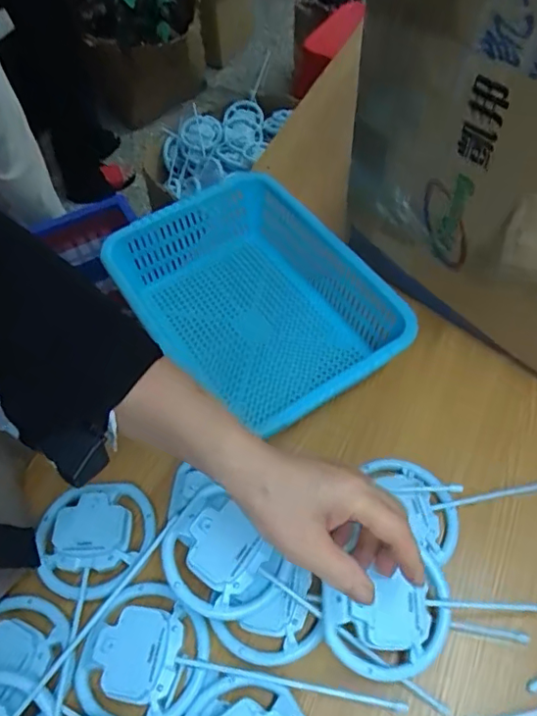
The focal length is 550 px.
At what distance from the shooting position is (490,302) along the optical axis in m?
0.528

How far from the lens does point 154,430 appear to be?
0.359 metres

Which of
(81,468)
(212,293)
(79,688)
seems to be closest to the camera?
(81,468)

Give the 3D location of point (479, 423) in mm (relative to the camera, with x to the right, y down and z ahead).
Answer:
(224, 69, 587)

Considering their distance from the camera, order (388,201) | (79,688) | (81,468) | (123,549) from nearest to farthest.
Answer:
(81,468) → (79,688) → (123,549) → (388,201)

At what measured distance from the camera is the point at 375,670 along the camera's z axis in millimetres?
405

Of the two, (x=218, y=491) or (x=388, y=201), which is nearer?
(x=218, y=491)

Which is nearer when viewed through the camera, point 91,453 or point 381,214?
point 91,453

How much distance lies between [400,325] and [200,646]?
330mm

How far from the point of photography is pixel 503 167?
0.428m

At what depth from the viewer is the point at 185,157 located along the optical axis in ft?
4.692

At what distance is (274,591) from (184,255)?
0.392 meters

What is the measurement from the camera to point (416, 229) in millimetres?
539

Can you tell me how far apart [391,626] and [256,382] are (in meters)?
0.272

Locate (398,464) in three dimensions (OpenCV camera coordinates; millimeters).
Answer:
(120, 98, 510)

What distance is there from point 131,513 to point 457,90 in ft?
1.426

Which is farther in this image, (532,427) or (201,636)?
(532,427)

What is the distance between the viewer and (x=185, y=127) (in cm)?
143.4

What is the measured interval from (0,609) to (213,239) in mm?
437

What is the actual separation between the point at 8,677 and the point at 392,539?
30.2cm

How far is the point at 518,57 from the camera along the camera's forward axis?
373mm

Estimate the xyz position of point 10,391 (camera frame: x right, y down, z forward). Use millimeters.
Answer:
(-169, 22, 362)

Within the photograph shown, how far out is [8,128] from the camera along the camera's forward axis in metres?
1.315
